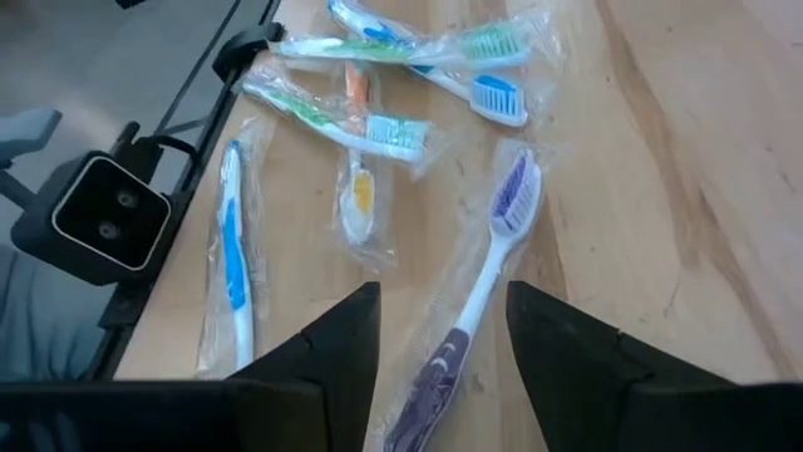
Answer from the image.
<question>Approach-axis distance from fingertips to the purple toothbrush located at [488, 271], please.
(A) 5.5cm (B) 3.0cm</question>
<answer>B</answer>
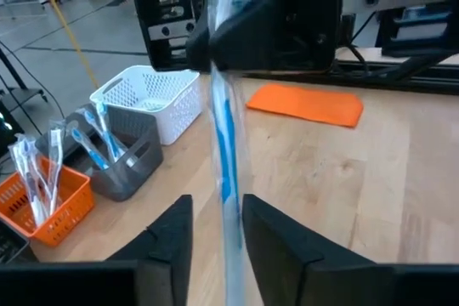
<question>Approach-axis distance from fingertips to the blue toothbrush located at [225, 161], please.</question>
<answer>0.9cm.</answer>
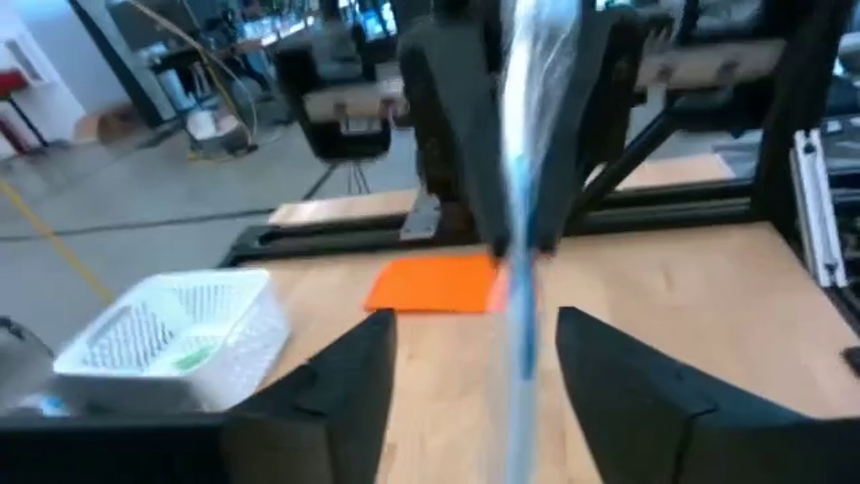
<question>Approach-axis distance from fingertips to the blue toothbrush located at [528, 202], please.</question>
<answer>0.7cm.</answer>
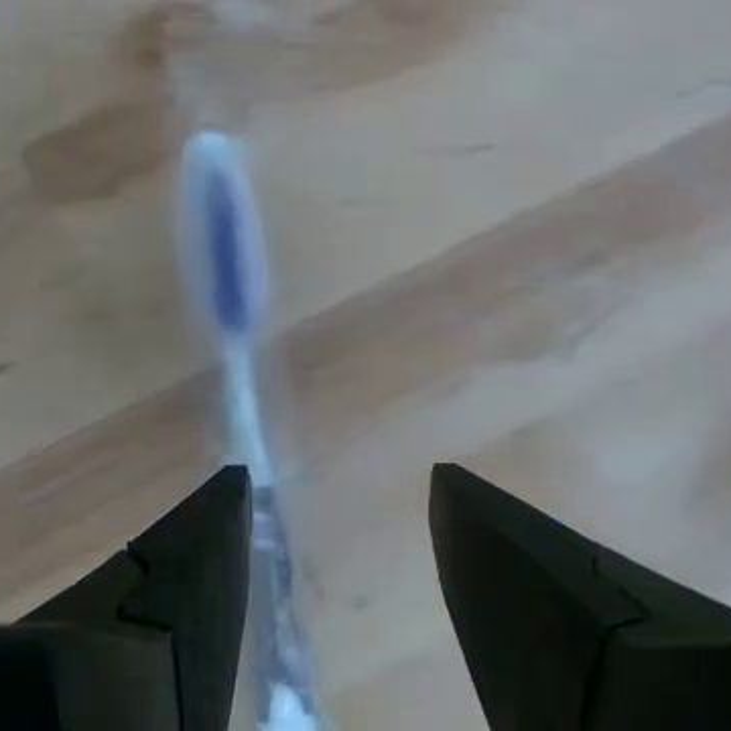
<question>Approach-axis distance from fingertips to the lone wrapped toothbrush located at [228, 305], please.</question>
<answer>1.8cm.</answer>
